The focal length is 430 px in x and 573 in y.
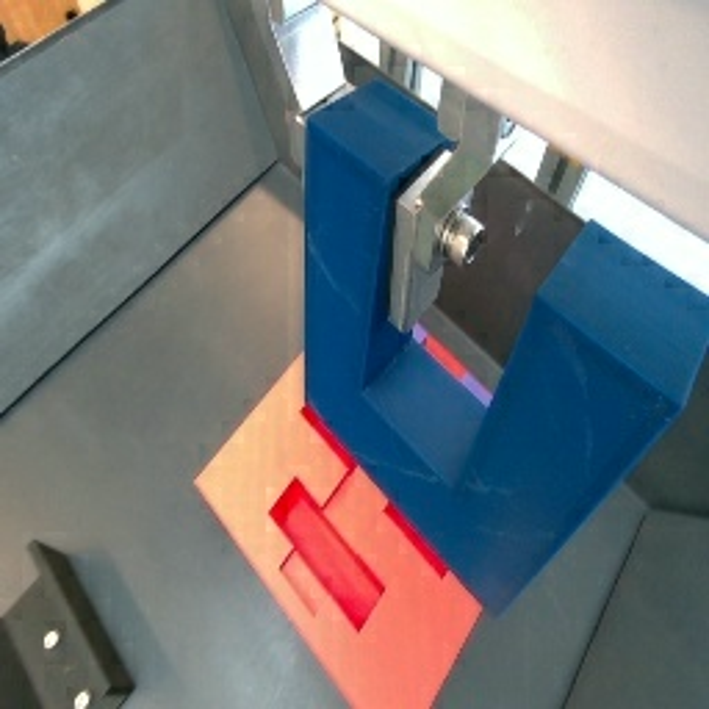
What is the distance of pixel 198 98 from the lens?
53.8cm

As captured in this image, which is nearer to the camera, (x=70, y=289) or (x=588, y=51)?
(x=588, y=51)

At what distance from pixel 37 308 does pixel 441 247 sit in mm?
504

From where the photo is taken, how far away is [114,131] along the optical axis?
49.4cm

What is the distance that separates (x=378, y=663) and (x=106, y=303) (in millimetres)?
411

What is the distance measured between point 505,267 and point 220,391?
0.313m

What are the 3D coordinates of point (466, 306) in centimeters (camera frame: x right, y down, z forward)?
(13.4, -4.0, 48.3)

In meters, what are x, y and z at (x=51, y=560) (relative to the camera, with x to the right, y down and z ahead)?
(-0.253, 0.133, 0.366)

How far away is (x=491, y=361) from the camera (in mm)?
481

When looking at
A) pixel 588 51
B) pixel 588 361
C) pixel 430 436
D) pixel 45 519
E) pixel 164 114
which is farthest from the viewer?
pixel 164 114

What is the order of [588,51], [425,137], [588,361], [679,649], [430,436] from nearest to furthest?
[588,51], [588,361], [425,137], [430,436], [679,649]

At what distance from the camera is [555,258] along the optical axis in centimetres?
39.6

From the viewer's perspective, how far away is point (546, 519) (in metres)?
0.115

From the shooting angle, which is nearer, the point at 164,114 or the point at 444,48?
the point at 444,48

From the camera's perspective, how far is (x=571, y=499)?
107 millimetres

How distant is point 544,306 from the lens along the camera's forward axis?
0.297ft

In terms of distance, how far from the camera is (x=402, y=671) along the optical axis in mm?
320

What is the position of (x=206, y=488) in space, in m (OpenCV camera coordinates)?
(-0.122, 0.088, 0.374)

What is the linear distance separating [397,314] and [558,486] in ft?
0.188

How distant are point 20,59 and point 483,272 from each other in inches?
20.18

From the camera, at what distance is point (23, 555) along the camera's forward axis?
0.404 m

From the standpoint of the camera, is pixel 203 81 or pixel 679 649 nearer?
pixel 679 649

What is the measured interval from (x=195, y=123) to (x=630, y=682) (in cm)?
61.4
